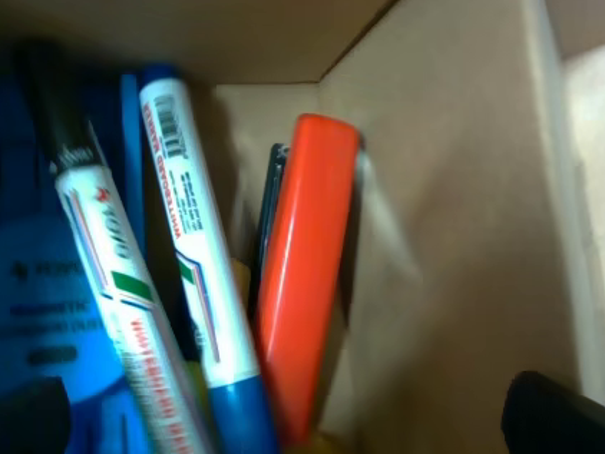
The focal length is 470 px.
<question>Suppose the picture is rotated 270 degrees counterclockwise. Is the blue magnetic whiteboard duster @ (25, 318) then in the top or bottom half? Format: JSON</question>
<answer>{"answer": "top"}</answer>
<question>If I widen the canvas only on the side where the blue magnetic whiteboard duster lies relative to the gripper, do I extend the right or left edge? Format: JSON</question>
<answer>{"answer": "left"}</answer>
